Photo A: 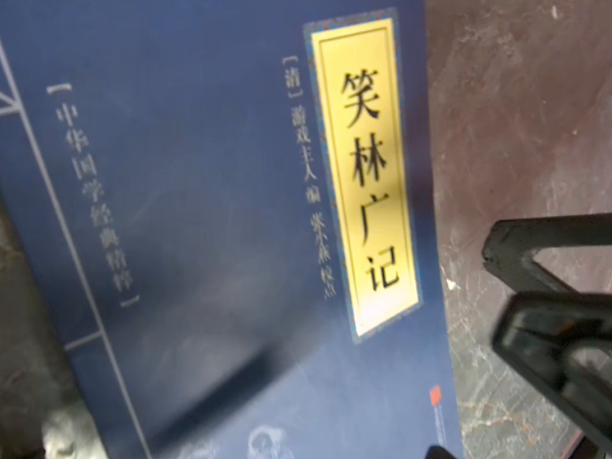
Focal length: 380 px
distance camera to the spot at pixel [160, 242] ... 9.0cm
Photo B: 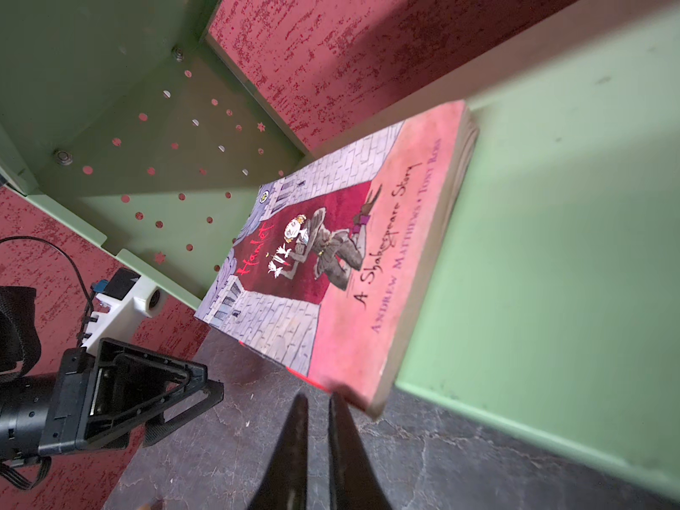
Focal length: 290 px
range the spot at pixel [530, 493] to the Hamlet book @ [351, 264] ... 14.5cm
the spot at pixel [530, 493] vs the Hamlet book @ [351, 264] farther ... The spot at pixel [530, 493]
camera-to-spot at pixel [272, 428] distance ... 29.0cm
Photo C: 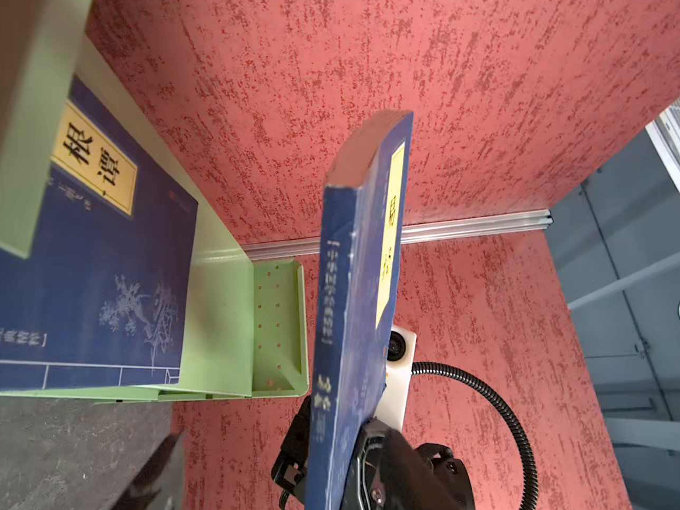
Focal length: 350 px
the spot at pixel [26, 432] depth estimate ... 40.6cm
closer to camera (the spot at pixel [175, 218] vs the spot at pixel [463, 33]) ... The spot at pixel [175, 218]
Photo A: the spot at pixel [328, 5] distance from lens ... 11.6cm
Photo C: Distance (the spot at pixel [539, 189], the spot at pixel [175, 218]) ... 80.9cm
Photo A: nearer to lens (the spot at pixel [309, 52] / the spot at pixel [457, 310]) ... The spot at pixel [309, 52]
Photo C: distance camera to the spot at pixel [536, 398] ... 84.9cm
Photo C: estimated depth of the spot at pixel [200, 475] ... 80.3cm
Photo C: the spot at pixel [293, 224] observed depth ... 87.1cm
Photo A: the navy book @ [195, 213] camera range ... 9.6cm
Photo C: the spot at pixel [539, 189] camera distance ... 83.8cm
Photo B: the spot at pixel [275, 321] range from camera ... 14.7cm
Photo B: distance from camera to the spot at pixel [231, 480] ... 28.2cm
